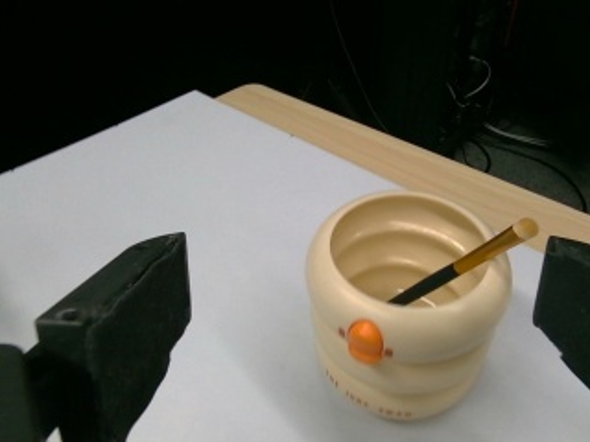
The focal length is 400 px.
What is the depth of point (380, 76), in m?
1.427
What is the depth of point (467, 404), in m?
0.236
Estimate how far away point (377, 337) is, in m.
0.172
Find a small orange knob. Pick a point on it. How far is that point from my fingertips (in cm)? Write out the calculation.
Where the fingertips would meet: at (353, 244), depth ≈ 11.2 cm
Small orange knob: at (367, 339), depth ≈ 17.2 cm
Forward = object depth − fingertip depth = 17.2 − 11.2 = 6.0 cm
Right of the fingertips ≈ 1.1 cm
Down from the fingertips ≈ 4.5 cm
Total distance = √(forward² + right² + down²) = √(6.0² + 1.1² + 4.5²) = 7.6 cm
